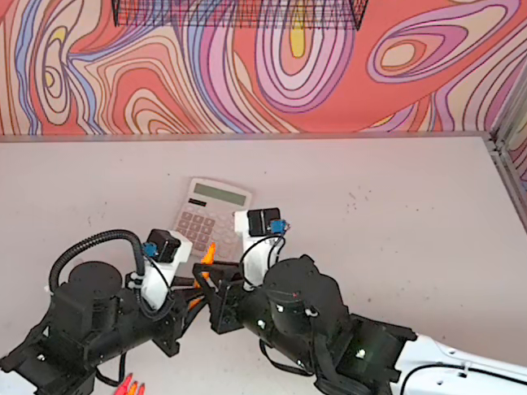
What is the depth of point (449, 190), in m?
1.165
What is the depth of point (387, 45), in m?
1.139
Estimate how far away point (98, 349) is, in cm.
65.7
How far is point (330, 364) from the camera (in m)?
0.581
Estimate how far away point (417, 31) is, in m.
1.111
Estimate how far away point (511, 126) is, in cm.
125.1
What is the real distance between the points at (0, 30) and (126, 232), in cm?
65.8
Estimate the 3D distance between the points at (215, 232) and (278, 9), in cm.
41.7
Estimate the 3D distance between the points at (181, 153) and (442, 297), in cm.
57.4
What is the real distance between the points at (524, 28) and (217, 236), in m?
0.693
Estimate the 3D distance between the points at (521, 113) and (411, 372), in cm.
91.0
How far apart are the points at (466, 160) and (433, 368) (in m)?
0.807
